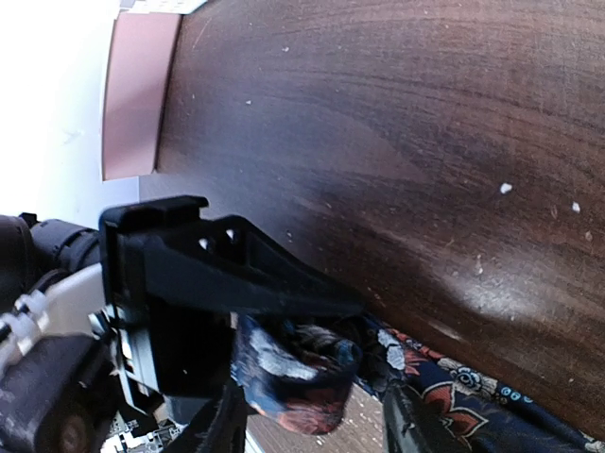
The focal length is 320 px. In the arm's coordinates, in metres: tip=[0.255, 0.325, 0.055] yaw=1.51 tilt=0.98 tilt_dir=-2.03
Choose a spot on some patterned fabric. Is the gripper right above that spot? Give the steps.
Patterned fabric: pixel (297, 368)
Going straight down, the gripper lands at: (370, 369)
Offset right in the picture ~ -0.006 m
Offset up in the picture ~ 0.009 m
Picture right, in the arm's axes = (cos(yaw), sin(yaw)) = (cos(1.51), sin(1.51)) = (0.061, 0.998)
Picture up, in the arm's axes = (-sin(yaw), cos(yaw)) = (-0.998, 0.061)
Move = offset right * picture right + offset up * picture up = -0.006 * (0.061, 0.998) + 0.009 * (-0.998, 0.061) = (-0.009, -0.005) m
New position = tip + move = (0.255, 0.325) + (-0.009, -0.005) = (0.246, 0.320) m
Distance to move = sqrt((-0.009)**2 + (-0.005)**2) = 0.010 m
Lined up (within 0.02 m)? 0.010 < 0.02, so yes
